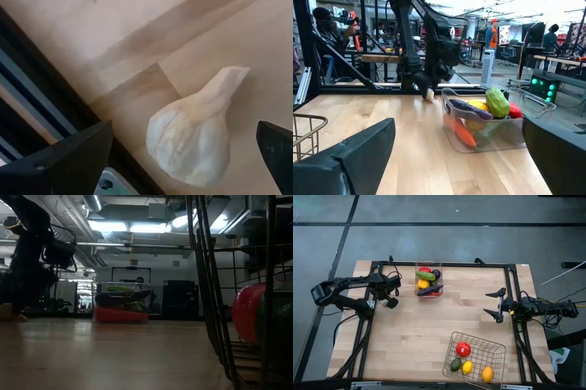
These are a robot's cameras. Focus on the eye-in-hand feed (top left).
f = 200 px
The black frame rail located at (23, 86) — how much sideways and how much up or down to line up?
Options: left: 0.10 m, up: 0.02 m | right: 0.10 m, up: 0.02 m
left: 0.10 m, up: 0.02 m
